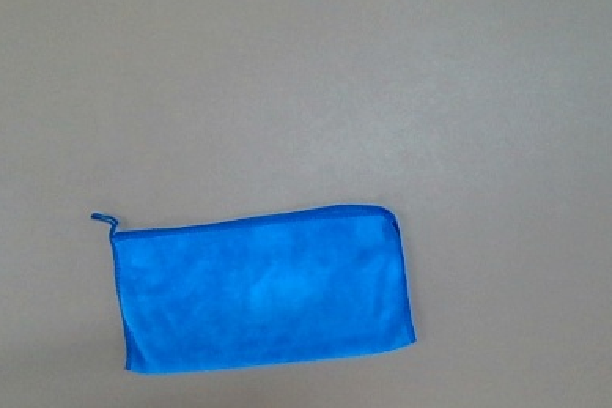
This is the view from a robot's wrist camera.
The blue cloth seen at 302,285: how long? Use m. Looks like 0.295 m.
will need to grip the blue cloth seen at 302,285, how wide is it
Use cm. About 15.1 cm, judging by the image.
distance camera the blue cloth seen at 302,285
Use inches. I'd estimate 24.5 in.
